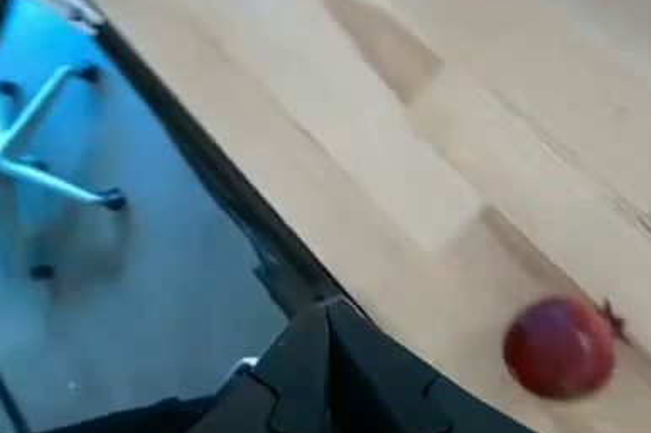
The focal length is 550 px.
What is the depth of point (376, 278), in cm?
31.9
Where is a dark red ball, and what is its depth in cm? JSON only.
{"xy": [560, 347], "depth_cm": 23.5}
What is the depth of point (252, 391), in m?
0.07
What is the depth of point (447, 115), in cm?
29.9
